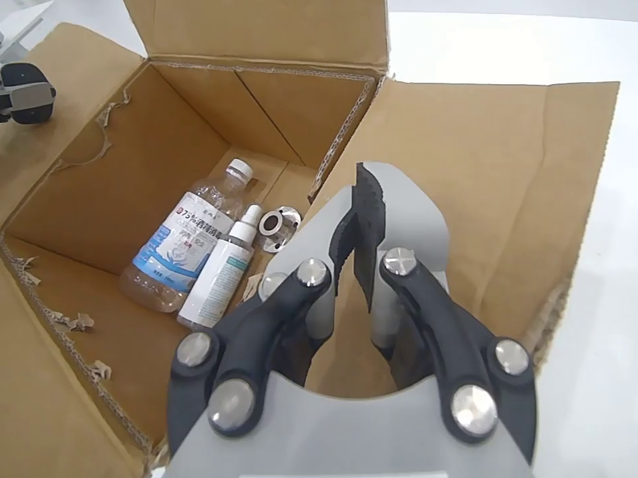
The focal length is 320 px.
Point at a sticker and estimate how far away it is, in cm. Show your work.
Pixel: (174, 255)
Edges: (158, 280), (208, 203)
Size in the image = sqrt((208 - 158)**2 + (280 - 203)**2) = 92 px
True size ~ 8.8 cm
Distance = focal length * true size / size in the image = 320 * 8.8 / 92 = 30.6 cm
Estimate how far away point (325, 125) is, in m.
0.287
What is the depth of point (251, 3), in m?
0.227
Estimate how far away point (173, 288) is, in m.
0.318
